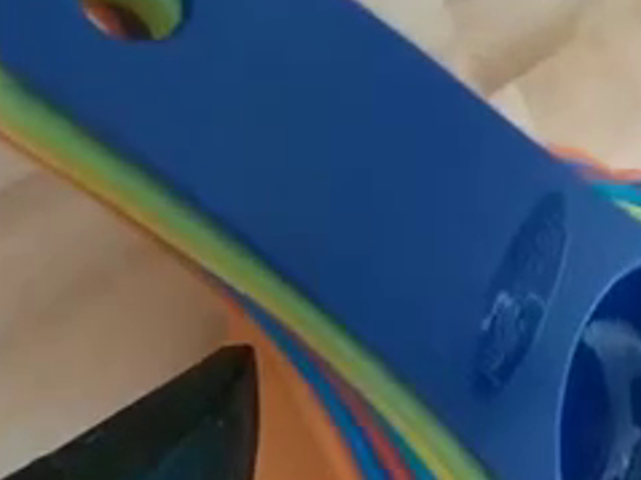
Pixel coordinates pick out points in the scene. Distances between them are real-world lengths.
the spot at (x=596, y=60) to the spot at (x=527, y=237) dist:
14.8 cm.
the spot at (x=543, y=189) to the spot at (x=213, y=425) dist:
5.1 cm.
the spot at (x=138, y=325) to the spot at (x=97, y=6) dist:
7.4 cm.
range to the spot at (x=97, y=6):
9.1 cm.
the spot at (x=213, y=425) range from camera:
8.6 cm.
